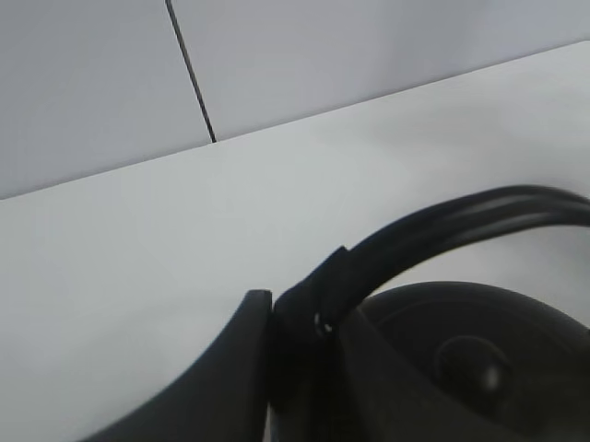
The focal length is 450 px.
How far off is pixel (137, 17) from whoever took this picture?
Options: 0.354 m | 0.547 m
0.354 m
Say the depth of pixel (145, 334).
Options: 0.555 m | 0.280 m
0.280 m
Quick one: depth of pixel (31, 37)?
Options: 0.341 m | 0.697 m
0.341 m
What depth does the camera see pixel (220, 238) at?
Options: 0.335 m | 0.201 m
0.335 m
